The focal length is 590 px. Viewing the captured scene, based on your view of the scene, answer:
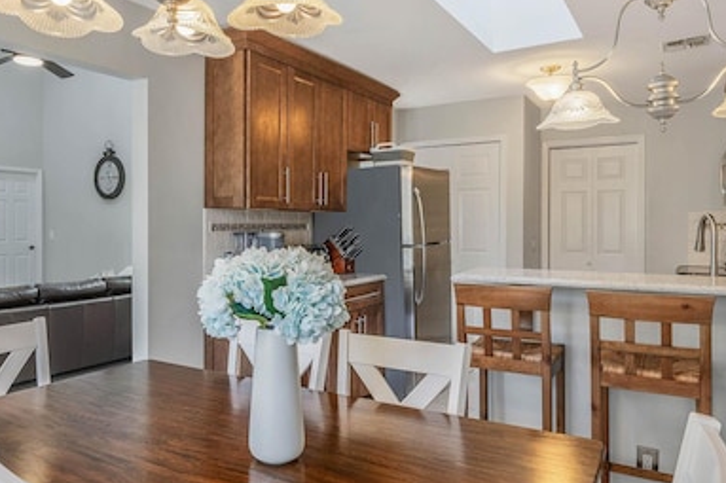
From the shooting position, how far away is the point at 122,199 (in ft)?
24.8

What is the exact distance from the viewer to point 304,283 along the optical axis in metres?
1.23

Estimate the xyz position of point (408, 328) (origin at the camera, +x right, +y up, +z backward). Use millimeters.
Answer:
(308, -613, -4218)

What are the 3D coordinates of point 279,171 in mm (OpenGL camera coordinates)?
(-552, 458, -3784)

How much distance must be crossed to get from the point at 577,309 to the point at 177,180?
2203mm

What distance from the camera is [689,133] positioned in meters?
5.61

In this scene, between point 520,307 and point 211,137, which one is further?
point 211,137

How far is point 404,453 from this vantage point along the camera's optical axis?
4.38 ft

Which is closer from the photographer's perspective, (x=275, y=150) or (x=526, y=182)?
(x=275, y=150)

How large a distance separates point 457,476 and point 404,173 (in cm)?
315

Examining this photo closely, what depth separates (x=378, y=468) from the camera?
1.25 metres

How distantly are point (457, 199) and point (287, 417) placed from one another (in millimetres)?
4671

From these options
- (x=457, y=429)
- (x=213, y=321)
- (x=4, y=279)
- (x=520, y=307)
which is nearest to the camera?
(x=213, y=321)

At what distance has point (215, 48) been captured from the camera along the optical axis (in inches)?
70.8

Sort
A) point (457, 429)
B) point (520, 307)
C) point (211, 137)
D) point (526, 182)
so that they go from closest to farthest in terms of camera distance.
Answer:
point (457, 429)
point (520, 307)
point (211, 137)
point (526, 182)

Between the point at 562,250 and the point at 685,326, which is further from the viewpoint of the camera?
the point at 562,250

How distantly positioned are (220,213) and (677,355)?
101 inches

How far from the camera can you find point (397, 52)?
156 inches

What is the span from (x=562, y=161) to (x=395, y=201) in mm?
2594

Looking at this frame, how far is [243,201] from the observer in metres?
3.46

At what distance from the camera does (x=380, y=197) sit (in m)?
4.36

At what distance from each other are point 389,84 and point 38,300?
322 centimetres

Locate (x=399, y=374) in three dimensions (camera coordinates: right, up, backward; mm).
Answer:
(238, -924, -4175)
